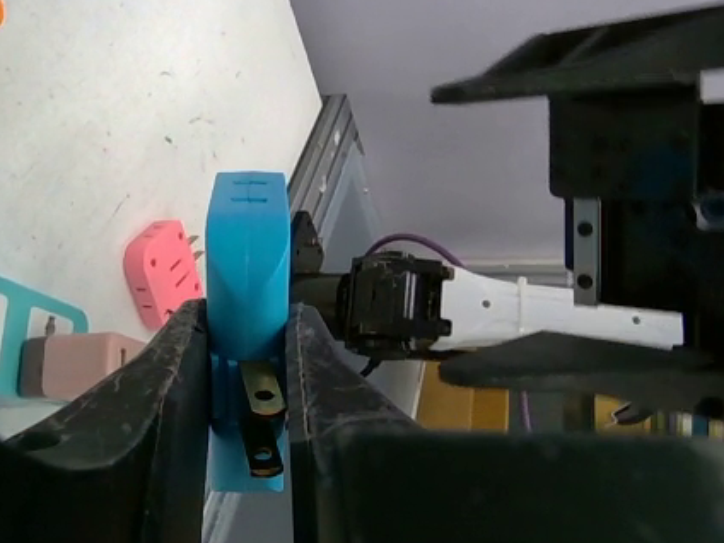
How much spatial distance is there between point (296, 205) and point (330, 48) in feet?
0.646

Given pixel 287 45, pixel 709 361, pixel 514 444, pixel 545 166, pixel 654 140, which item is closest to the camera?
pixel 514 444

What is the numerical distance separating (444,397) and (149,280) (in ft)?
2.840

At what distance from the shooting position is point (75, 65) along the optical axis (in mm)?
363

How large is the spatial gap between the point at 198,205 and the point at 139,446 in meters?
0.441

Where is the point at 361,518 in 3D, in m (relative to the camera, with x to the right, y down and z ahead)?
(0.000, 0.012, 0.032)

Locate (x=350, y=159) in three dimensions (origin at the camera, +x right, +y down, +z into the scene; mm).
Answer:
(-15, -138, 828)

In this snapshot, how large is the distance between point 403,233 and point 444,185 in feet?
0.346

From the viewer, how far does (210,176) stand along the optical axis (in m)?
0.508

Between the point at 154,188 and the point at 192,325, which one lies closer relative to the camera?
the point at 192,325

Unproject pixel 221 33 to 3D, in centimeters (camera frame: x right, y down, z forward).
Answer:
(-11.3, -19.3, 52.5)

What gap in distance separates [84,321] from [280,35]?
0.408 m

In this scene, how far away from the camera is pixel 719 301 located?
23.5cm

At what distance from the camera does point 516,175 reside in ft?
2.777

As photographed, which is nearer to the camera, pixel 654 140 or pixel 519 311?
pixel 654 140

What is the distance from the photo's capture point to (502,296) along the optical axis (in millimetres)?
564

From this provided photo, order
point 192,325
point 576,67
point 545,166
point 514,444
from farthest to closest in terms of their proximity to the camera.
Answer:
point 545,166, point 576,67, point 192,325, point 514,444

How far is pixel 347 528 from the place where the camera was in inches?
1.27

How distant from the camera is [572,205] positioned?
267mm

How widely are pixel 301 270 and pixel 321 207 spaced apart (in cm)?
10.5

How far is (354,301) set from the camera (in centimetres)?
56.1

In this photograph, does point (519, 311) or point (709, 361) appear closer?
point (709, 361)

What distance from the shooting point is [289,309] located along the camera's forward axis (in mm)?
136
